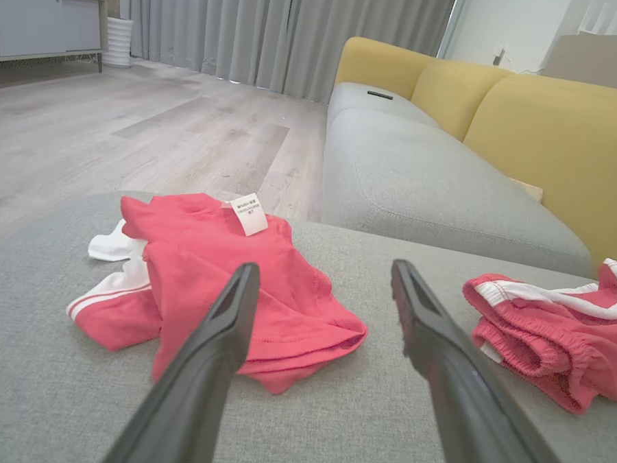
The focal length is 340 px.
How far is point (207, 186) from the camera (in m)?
1.285
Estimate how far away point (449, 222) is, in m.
0.661
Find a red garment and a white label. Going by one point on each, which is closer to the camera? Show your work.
Red garment: at (309, 331), depth ≈ 24.5 cm
White label: at (251, 211), depth ≈ 29.6 cm
Compare the depths: 24.5 < 29.6
Closer to the camera: red garment
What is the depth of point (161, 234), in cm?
24.5
